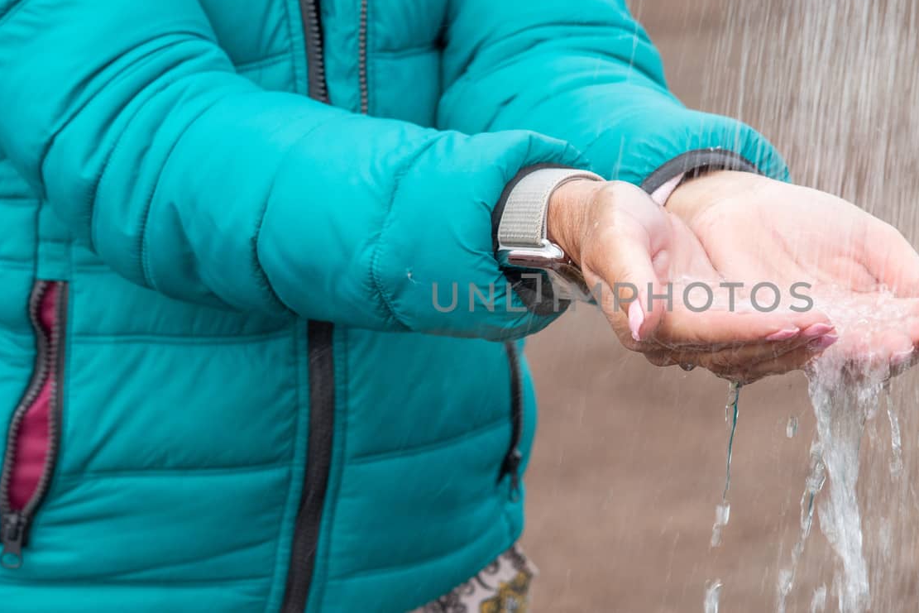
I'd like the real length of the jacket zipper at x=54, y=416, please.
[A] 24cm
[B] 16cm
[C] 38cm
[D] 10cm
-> [B]
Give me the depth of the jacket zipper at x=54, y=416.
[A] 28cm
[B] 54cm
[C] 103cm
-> [C]
